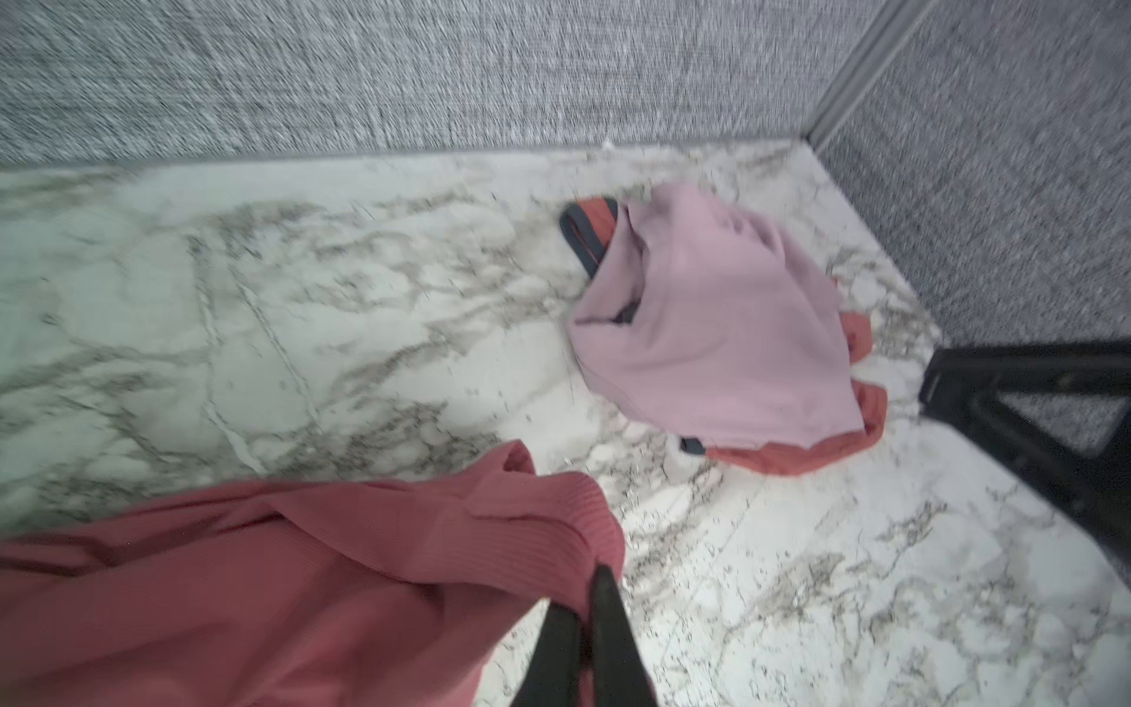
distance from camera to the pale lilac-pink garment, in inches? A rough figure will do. Estimated at 13 inches.
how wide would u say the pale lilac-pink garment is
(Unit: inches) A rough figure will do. 9 inches or so.
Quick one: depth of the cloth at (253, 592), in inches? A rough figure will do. Approximately 8 inches.
